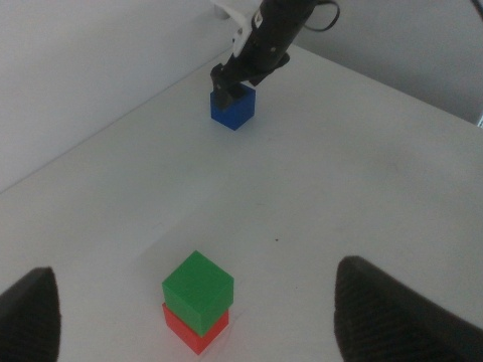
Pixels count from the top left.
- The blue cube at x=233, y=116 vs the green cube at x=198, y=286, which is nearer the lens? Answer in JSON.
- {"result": "green cube"}
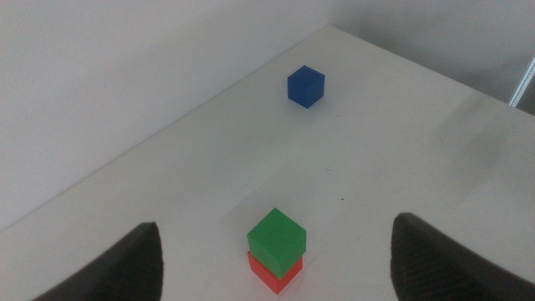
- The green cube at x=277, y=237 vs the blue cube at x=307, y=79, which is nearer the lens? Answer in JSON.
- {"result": "green cube"}
